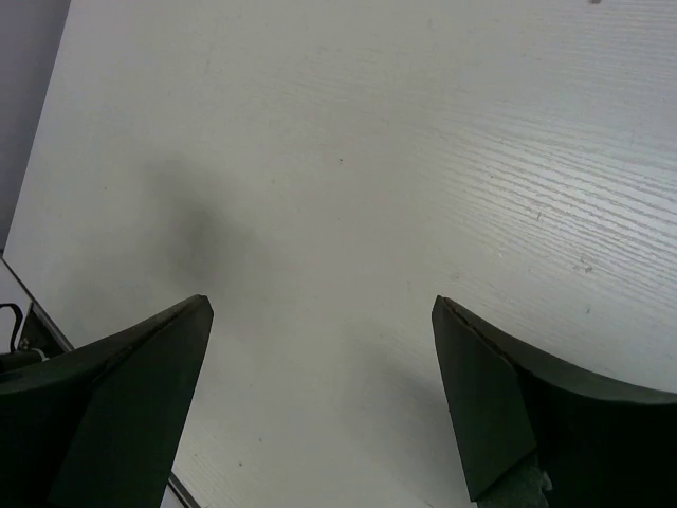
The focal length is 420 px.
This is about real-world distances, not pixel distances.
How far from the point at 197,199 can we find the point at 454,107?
266mm

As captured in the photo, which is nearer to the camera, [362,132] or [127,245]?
[362,132]

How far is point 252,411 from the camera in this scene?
0.358 metres

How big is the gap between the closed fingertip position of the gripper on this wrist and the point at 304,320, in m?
0.189

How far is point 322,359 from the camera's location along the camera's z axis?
322 millimetres

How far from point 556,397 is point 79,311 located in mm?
598

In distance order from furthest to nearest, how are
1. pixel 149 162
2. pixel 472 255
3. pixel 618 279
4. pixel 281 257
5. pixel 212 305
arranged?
pixel 149 162, pixel 212 305, pixel 281 257, pixel 472 255, pixel 618 279

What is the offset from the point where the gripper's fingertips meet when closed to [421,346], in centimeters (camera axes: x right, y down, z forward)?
(6.2, 4.2, 13.0)

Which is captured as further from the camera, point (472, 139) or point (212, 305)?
point (212, 305)

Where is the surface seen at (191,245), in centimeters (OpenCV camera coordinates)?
(-14.9, -1.6, 41.8)

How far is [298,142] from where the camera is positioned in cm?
35.1

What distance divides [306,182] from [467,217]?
138 mm

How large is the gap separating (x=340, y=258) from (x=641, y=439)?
0.274 meters

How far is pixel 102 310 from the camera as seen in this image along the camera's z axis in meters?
0.504

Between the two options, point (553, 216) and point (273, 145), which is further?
point (273, 145)

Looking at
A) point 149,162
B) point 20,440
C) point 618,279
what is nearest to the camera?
point 20,440

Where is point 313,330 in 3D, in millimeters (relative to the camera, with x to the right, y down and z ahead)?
(-20, 56, 329)

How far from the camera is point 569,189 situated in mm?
237

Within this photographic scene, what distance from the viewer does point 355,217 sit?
0.315 metres

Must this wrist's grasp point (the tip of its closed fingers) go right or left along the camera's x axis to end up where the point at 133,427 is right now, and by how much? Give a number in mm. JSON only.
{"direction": "left", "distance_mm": 41}

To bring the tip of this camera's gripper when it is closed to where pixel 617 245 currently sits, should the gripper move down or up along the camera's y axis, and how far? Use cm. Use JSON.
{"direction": "up", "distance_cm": 2.5}

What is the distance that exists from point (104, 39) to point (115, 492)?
25.05 inches

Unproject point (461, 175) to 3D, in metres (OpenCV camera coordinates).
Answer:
(0.081, -0.056, 0.272)

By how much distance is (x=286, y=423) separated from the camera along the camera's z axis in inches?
13.27

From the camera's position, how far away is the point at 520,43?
0.257 m

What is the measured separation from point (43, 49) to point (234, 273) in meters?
0.555

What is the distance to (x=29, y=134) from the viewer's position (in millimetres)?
667
